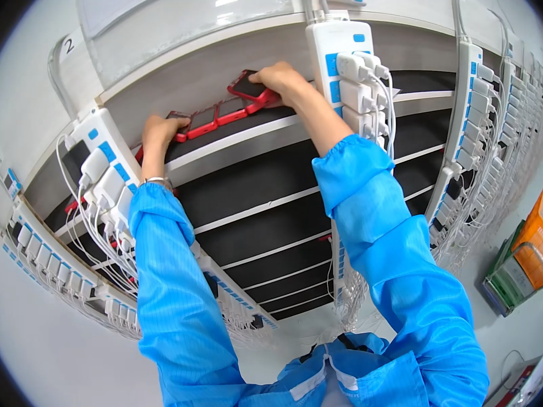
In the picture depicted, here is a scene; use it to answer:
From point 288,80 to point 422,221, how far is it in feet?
0.849

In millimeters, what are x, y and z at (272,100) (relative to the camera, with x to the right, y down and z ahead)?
(0, -180, 331)

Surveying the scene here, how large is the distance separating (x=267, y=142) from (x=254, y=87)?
0.668 ft

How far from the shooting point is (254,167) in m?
0.532

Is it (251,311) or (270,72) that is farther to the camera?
(251,311)

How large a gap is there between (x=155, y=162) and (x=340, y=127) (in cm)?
26.1

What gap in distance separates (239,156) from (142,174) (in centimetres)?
33.1

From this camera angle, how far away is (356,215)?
0.240 m

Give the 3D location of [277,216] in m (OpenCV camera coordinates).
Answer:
(0.018, 0.037, 0.584)

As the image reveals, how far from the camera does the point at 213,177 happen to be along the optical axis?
54.2 centimetres

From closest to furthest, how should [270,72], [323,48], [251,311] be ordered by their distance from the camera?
[323,48] → [270,72] → [251,311]

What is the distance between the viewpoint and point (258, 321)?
2.355ft

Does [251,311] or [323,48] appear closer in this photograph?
[323,48]

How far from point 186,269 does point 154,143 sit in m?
0.193

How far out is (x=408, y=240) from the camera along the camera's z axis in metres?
0.187

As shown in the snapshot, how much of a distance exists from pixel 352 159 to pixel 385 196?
0.057 meters

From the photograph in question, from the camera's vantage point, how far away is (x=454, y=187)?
0.454 meters

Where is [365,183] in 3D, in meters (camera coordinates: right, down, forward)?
(0.106, -0.023, 0.218)

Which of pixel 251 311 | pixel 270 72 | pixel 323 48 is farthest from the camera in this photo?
pixel 251 311

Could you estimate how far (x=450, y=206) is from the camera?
492 millimetres

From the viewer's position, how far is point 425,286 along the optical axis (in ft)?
0.542

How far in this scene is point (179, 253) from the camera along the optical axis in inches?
9.87
